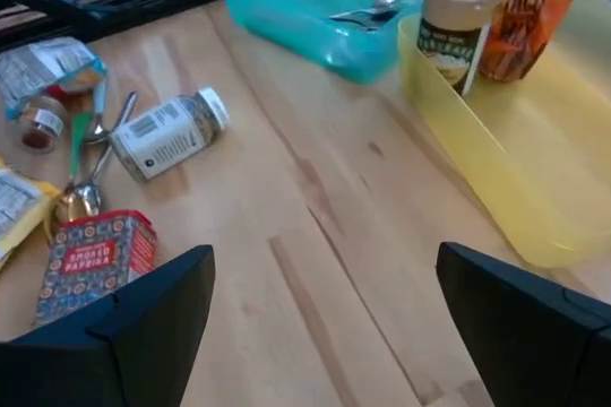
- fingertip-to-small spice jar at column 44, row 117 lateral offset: 27.2cm to the left
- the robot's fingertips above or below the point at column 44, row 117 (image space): below
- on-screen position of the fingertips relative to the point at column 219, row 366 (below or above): above
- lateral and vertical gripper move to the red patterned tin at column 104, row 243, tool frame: 15.3cm to the left, 6.6cm down
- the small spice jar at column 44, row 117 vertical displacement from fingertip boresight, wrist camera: 0.5cm up
